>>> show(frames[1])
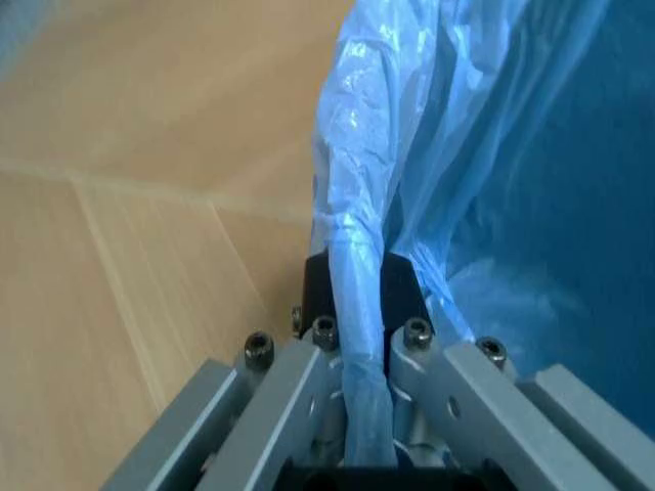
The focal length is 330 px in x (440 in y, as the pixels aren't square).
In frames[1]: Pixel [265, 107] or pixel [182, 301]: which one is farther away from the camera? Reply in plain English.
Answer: Between pixel [265, 107] and pixel [182, 301], the one lying at greater depth is pixel [265, 107].
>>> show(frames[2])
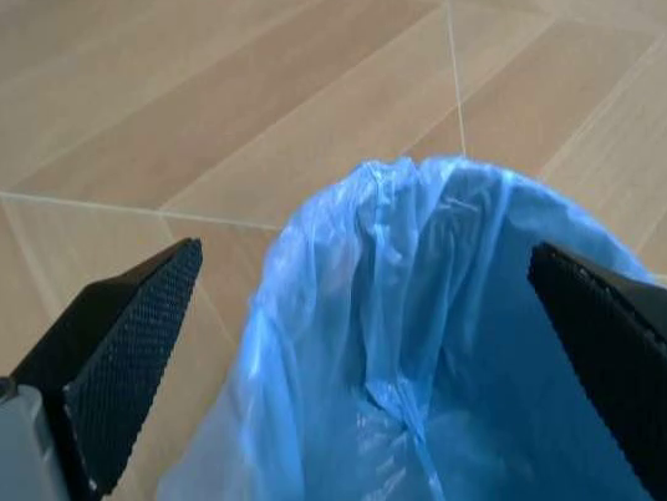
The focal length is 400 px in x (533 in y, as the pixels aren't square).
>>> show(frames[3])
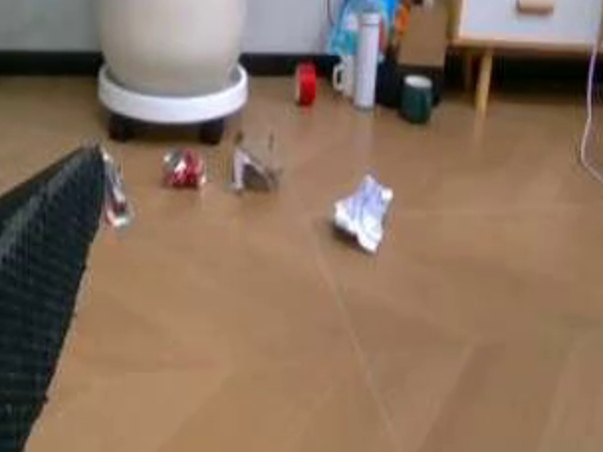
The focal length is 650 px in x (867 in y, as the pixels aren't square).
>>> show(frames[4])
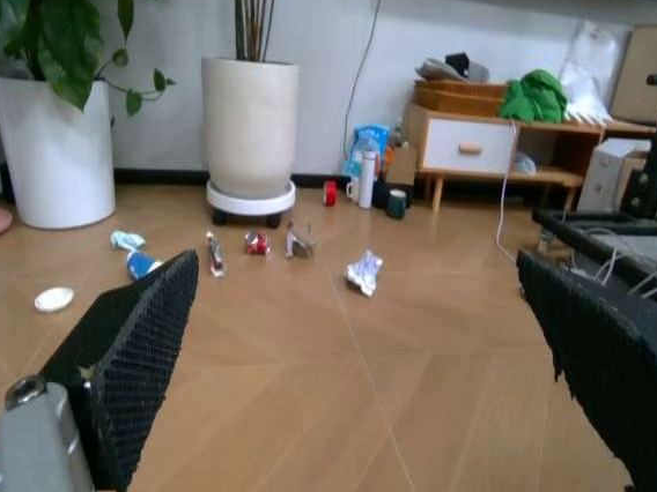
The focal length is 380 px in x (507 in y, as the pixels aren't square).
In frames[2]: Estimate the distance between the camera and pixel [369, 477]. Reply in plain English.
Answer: From the lens, pixel [369, 477] is about 35.6 cm away.
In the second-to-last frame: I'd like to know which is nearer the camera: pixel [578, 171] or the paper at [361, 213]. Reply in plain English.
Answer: When pixel [578, 171] and the paper at [361, 213] are compared by distance to the camera, the closer is the paper at [361, 213].
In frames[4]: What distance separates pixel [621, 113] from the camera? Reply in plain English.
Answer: The z-distance from the camera to pixel [621, 113] is 234.0 cm.
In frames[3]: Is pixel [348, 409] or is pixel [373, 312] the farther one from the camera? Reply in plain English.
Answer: Comparing how far pixel [348, 409] and pixel [373, 312] are from the camera, the farther is pixel [373, 312].
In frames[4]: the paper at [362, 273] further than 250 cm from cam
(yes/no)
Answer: no
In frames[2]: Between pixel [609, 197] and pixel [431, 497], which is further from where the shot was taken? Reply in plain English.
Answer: Of pixel [431, 497] and pixel [609, 197], the one with the larger depth is pixel [609, 197].
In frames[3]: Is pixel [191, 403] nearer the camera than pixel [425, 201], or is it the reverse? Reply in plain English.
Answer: Of pixel [191, 403] and pixel [425, 201], the camera is closer to pixel [191, 403].
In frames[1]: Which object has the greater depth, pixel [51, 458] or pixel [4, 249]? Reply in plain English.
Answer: Of the two, pixel [51, 458] and pixel [4, 249], the farther is pixel [4, 249].
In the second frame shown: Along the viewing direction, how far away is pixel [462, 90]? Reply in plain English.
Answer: From the lens, pixel [462, 90] is about 59.3 cm away.
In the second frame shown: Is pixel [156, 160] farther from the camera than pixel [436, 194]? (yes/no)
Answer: yes
